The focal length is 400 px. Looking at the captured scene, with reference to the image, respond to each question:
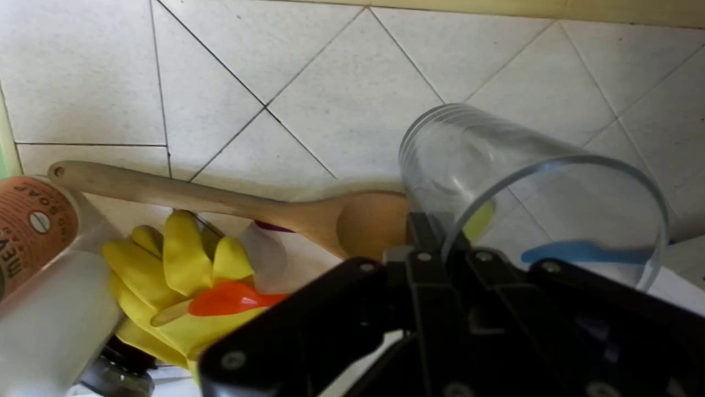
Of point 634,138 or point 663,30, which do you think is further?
point 634,138

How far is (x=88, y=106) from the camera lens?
300mm

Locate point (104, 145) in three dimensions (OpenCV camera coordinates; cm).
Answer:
(-19.4, -4.2, 31.3)

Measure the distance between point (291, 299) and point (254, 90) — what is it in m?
0.24

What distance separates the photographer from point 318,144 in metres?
0.33

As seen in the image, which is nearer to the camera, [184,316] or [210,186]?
[184,316]

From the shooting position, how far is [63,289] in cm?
28.0

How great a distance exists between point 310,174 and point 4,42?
9.08 inches

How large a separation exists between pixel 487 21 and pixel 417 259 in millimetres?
261

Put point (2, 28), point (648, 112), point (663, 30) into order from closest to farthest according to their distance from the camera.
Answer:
point (2, 28) < point (663, 30) < point (648, 112)

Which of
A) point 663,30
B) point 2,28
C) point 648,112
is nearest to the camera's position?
point 2,28

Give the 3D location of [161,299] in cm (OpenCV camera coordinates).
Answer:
(-15.0, 7.7, 31.2)

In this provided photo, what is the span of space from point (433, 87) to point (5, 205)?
31.2 centimetres

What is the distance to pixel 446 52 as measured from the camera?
0.32 meters

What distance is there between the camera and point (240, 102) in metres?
0.31

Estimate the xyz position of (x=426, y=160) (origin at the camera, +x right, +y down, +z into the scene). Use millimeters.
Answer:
(36, -20, 203)

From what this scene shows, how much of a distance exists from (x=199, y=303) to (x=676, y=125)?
1.442ft

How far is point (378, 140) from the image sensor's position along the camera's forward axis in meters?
0.34

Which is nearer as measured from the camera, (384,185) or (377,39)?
(377,39)

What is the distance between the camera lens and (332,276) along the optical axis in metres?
0.12

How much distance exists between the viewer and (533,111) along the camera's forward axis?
347 mm

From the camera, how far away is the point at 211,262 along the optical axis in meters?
0.31

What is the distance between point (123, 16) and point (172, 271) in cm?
18.5
